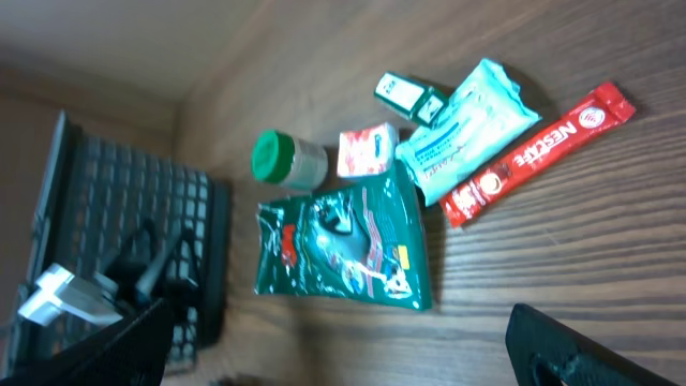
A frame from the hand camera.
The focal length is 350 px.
Depth of the point at (47, 339) from the viewer? In inches, please.
17.2 in
Quick check: how far is the point at (251, 46) from the point at (47, 339)? In inches, please.
24.0 in
distance camera the point at (683, 149)
In inches, please.
8.5 in
